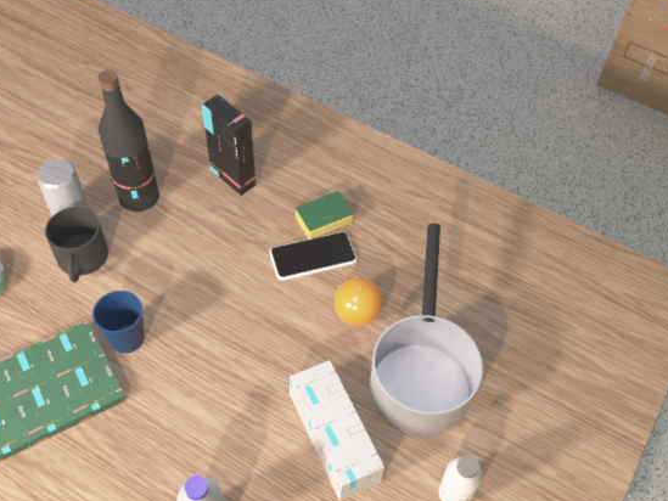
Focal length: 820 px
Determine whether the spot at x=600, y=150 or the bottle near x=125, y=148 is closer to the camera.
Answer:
bottle near x=125, y=148
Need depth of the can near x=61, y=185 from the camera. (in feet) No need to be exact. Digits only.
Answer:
5
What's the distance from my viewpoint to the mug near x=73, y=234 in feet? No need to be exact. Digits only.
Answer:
5
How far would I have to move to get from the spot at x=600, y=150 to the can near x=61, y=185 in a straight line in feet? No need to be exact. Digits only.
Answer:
6
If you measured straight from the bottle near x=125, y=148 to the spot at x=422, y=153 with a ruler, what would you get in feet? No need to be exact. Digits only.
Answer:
2
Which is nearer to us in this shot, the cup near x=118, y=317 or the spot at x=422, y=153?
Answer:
cup near x=118, y=317
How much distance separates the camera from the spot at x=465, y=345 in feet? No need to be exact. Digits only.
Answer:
4
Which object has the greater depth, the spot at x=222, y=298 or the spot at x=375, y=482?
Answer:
spot at x=222, y=298
